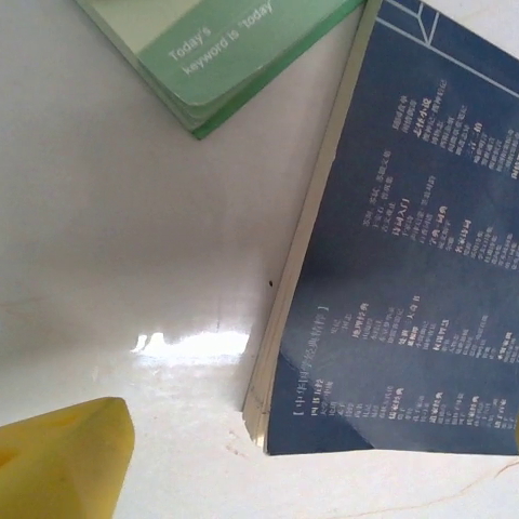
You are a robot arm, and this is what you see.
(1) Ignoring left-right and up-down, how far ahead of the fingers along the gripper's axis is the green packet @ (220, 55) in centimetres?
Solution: 2.7 cm
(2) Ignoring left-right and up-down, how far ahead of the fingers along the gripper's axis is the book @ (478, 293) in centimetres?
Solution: 5.4 cm
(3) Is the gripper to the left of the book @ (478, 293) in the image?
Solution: yep
